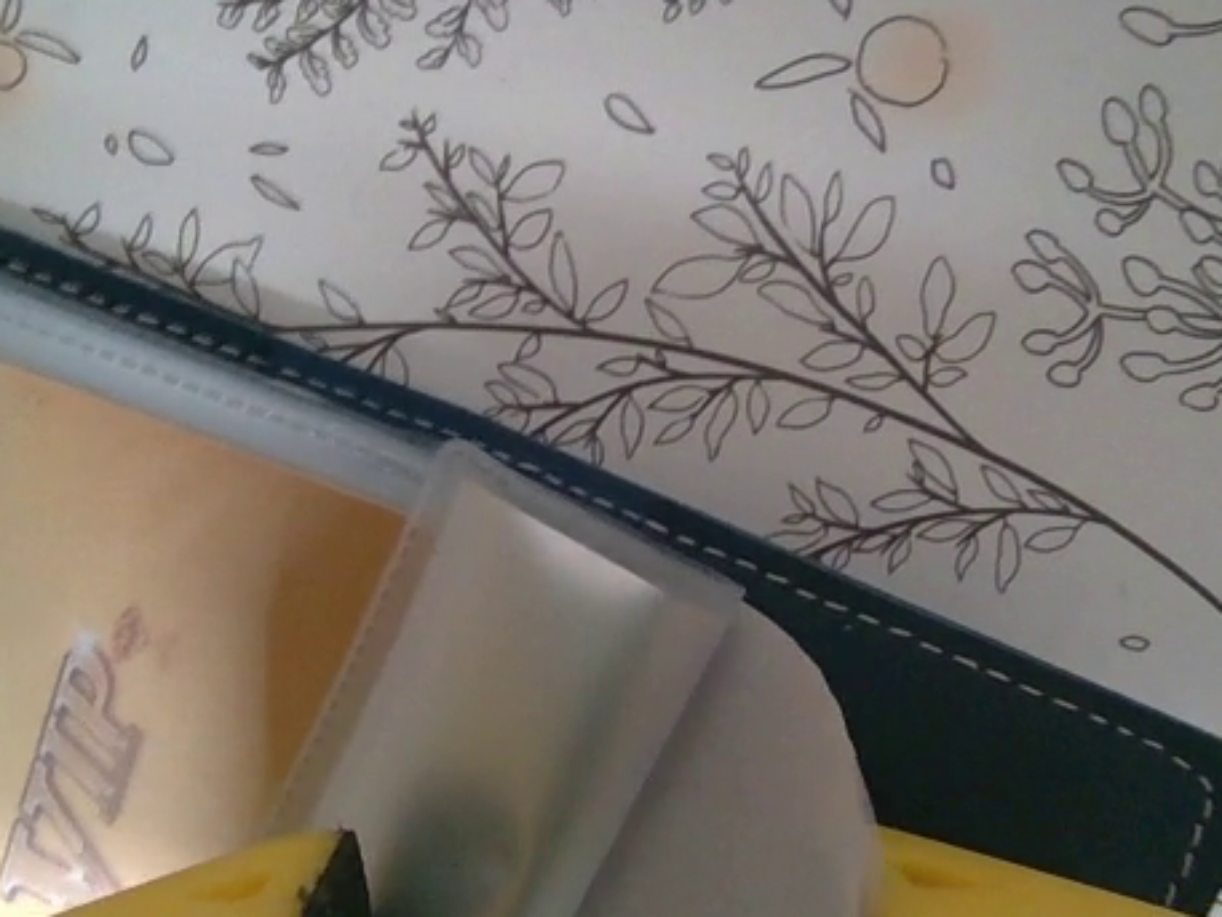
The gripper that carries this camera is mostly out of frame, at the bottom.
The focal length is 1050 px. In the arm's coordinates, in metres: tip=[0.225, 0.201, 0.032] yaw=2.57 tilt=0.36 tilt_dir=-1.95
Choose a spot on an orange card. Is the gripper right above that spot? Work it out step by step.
Orange card: pixel (4, 613)
Going straight down, the gripper lands at: (585, 875)
Offset right in the picture ≈ -0.056 m
Offset up in the picture ≈ 0.022 m
Picture right, in the arm's axes = (cos(yaw), sin(yaw)) = (cos(2.57), sin(2.57)) = (-0.841, 0.541)
Picture up, in the arm's axes = (-sin(yaw), cos(yaw)) = (-0.541, -0.841)
Move = offset right × picture right + offset up × picture up = -0.056 × (-0.841, 0.541) + 0.022 × (-0.541, -0.841) = (0.035, -0.049) m
New position = tip + move = (0.225, 0.201) + (0.035, -0.049) = (0.260, 0.152) m
Distance to move = √(0.035² + (-0.049)²) = 0.060 m
Lined up (within 0.02 m)? 0.060 ≥ 0.02, so no
